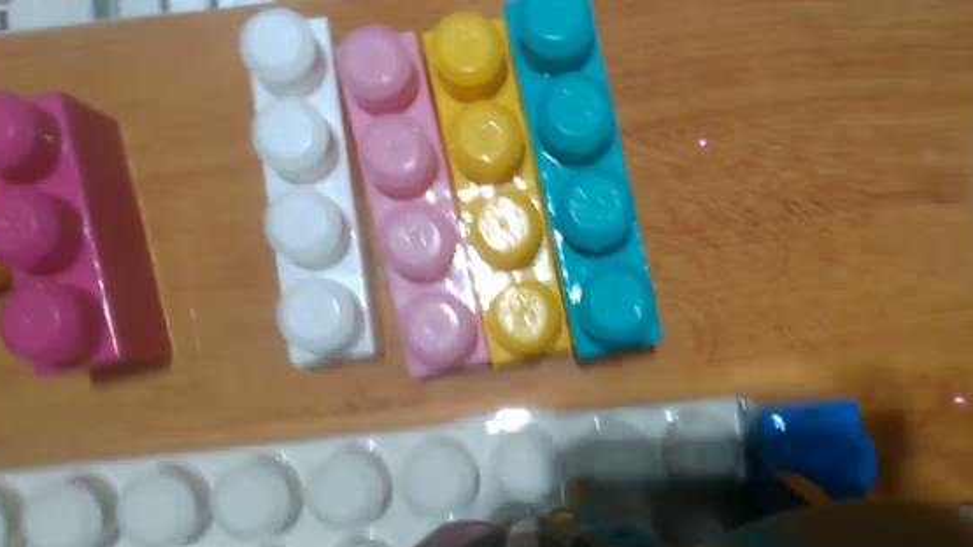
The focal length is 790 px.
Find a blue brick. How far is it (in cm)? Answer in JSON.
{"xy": [556, 46], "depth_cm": 26.7}
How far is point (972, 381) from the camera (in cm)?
32.2
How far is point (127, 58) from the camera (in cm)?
31.6
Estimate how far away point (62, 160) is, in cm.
27.5
